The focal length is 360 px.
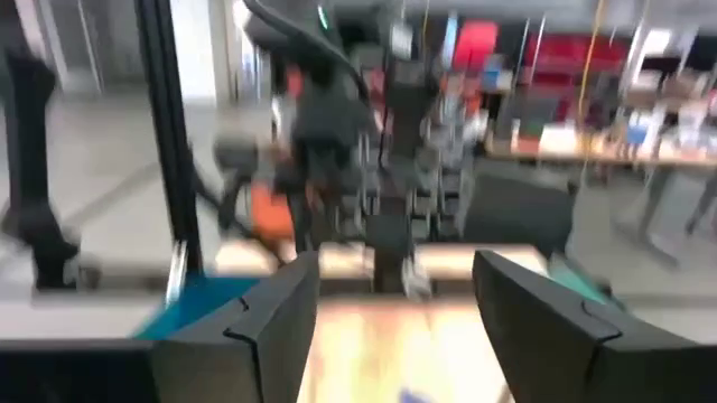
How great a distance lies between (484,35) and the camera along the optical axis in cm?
212.9

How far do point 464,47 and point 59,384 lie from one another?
2.403 meters

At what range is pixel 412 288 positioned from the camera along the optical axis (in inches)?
27.74

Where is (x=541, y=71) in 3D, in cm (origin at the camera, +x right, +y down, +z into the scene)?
(186.5, -135.8, 371.3)

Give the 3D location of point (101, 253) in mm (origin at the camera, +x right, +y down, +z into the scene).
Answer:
(-1608, 313, 2241)

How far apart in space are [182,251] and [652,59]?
466.4cm

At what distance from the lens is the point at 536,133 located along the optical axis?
7.707 feet

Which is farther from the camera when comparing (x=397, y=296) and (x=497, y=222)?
(x=497, y=222)

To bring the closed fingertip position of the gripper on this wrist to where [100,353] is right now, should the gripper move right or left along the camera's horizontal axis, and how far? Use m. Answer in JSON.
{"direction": "left", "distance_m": 0.036}

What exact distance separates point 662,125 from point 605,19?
5.491 feet

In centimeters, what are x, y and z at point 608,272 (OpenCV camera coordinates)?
(167.1, 46.6, 242.2)

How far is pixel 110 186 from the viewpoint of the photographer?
313.3cm

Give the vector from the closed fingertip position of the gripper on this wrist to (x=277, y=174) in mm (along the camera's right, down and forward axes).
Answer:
(-83, -44, 209)

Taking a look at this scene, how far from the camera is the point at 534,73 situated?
3.718 metres

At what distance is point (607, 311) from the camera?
0.068m

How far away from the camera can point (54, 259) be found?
61.8 cm

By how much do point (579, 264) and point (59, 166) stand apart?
454.2 cm

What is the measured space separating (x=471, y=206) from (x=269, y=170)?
2019 millimetres

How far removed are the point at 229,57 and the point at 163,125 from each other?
4589 mm

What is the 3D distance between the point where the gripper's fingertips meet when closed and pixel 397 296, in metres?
0.620

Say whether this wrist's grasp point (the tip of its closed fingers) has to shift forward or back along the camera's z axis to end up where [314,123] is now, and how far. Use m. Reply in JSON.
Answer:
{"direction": "forward", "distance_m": 0.198}

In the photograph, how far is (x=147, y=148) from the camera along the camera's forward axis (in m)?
4.032

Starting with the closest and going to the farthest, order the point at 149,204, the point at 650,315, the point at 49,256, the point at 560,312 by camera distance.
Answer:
the point at 560,312
the point at 49,256
the point at 650,315
the point at 149,204

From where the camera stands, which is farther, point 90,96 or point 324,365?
point 90,96

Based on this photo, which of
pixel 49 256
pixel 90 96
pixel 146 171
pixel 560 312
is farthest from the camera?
pixel 90 96

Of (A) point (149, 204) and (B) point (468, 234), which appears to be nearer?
(B) point (468, 234)

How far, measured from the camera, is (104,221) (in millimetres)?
2621
